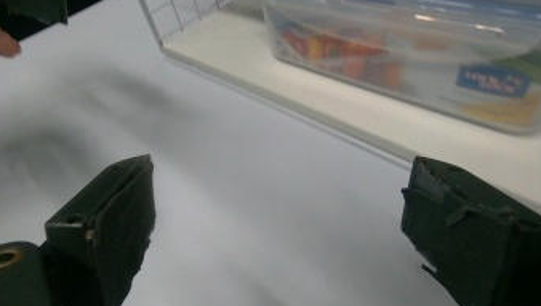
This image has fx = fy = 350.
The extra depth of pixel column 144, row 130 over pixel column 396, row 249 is 9.6 cm.
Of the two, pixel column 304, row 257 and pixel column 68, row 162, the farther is pixel column 68, row 162.
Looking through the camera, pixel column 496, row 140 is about 19.2 cm away.
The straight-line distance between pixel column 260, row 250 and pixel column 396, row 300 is 6.8 cm.
